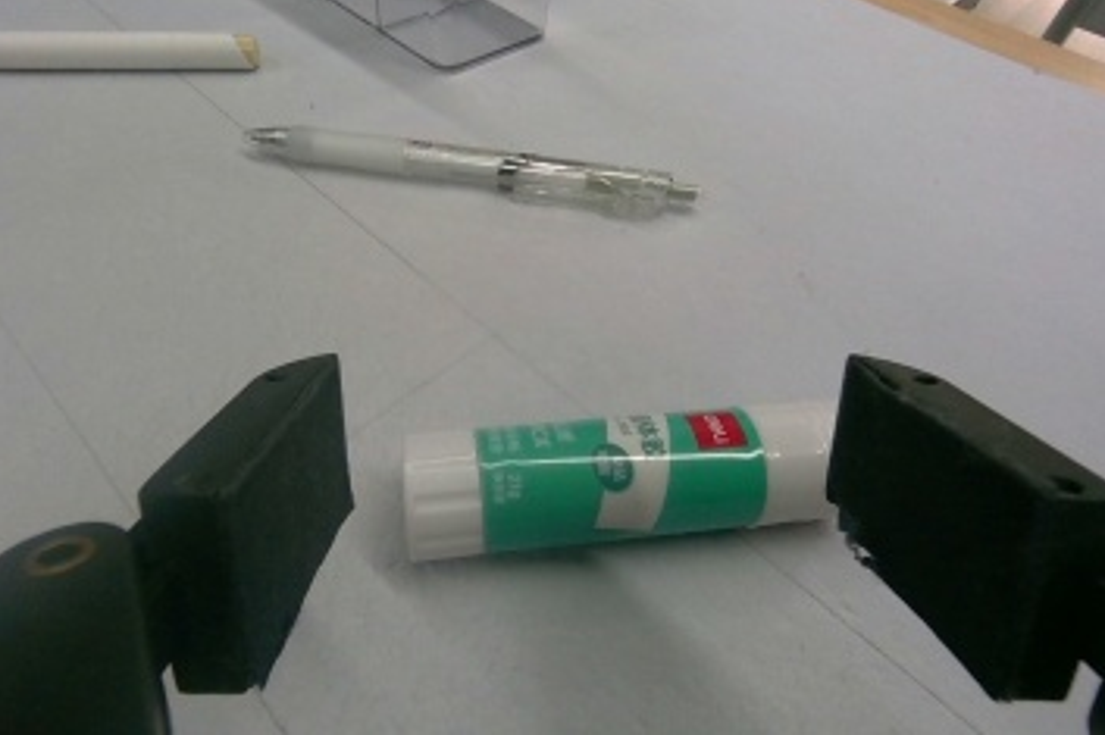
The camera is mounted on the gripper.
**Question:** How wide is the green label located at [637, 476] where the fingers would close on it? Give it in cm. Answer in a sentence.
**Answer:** In reality, the green label located at [637, 476] is 2.4 centimetres wide.

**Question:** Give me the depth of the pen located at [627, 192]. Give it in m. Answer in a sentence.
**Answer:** From the viewpoint of this photo, the pen located at [627, 192] is 0.221 metres away.

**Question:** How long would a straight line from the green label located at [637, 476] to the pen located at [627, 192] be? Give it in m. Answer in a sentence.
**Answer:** The distance from the green label located at [637, 476] to the pen located at [627, 192] is 0.118 metres.

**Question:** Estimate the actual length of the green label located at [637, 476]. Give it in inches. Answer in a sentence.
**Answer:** The object referred to as the green label located at [637, 476] is roughly 2.2 inches long.

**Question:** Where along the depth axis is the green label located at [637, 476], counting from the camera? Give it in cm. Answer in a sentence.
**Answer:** From the lens, the green label located at [637, 476] is about 13.2 centimetres away.

